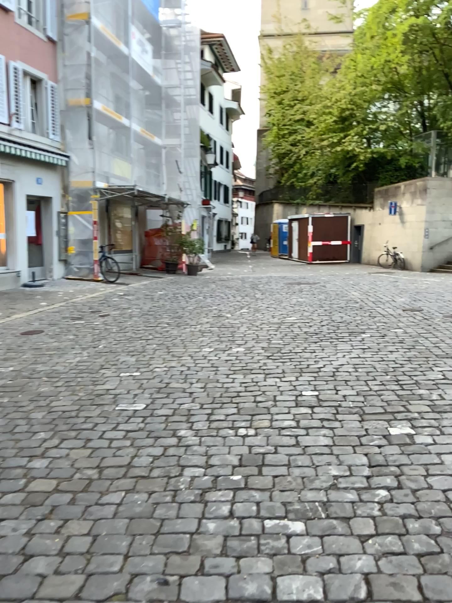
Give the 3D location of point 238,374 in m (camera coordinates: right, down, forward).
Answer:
(0.10, 0.69, 4.59)

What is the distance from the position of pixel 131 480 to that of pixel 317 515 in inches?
40.1

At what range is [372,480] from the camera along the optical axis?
2576 millimetres

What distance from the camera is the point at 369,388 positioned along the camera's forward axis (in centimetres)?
399

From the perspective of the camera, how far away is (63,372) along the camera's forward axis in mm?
4816

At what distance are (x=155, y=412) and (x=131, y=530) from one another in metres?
1.47

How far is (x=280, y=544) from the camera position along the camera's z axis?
2104mm

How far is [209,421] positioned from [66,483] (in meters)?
1.08

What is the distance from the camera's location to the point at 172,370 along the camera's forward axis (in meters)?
4.82

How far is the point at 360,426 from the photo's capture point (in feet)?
10.7

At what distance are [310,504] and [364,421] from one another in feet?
3.57

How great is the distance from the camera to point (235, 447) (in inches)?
120

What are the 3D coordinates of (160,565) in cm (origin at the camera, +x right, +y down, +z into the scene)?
(-27, 107, 200)

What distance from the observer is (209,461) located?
287cm

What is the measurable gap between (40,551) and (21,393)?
7.62ft

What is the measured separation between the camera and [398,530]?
2162mm

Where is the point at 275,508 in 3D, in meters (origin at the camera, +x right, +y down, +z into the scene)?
(0.23, 0.99, 2.36)
